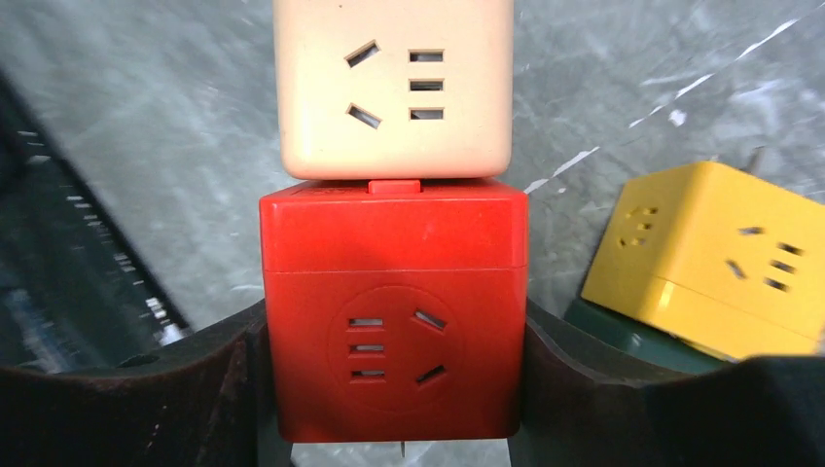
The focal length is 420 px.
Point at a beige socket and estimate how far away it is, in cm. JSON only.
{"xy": [394, 87], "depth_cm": 9.4}
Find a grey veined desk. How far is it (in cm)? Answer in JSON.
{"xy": [146, 96], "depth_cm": 20.4}
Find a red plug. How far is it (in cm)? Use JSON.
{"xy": [394, 330], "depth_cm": 9.3}
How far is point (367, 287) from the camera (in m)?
0.092
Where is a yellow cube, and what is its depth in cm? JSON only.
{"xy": [710, 258], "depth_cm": 13.8}
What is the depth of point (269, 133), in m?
0.203
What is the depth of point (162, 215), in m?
0.212
